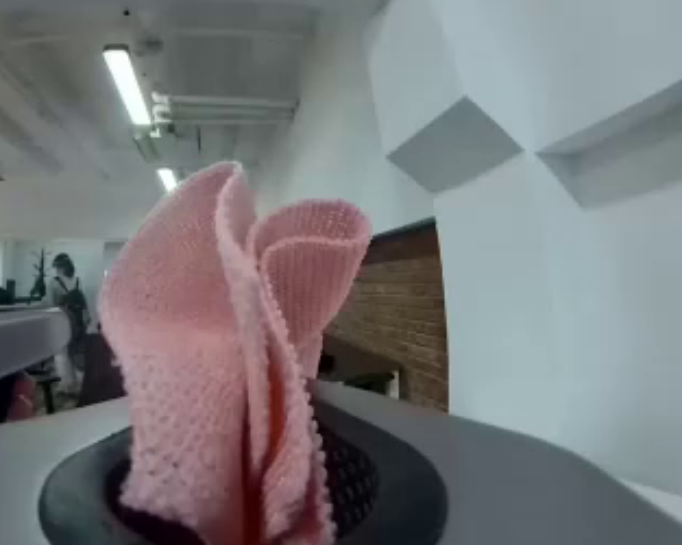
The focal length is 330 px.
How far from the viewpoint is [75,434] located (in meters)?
0.059

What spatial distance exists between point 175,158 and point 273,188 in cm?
136.6

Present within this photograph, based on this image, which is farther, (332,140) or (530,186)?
(332,140)

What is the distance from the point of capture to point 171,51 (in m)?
2.060

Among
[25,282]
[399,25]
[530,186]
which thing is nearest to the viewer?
[530,186]

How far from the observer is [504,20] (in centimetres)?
72.2

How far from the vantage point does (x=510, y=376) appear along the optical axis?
0.887 m

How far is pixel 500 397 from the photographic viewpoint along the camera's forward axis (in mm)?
923

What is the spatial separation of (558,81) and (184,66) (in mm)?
2850

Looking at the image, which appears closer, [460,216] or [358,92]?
[460,216]

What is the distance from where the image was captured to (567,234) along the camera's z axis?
2.607ft

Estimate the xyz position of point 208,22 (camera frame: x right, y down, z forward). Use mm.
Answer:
(-932, -1856, 1866)

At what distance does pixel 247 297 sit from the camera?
8.5cm

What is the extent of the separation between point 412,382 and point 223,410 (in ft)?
5.749

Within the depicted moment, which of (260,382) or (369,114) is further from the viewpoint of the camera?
(369,114)

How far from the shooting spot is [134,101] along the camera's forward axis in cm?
218.8

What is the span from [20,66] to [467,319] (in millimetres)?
3894

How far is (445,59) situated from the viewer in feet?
2.460

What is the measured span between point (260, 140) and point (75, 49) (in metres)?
2.384

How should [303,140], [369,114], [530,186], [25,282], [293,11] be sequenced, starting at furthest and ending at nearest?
[25,282] → [303,140] → [293,11] → [369,114] → [530,186]

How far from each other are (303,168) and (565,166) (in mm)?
2139

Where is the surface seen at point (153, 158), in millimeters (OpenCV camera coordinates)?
(-2306, -1385, 3457)

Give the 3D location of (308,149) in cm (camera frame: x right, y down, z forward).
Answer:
(-24.3, -99.0, 252.1)
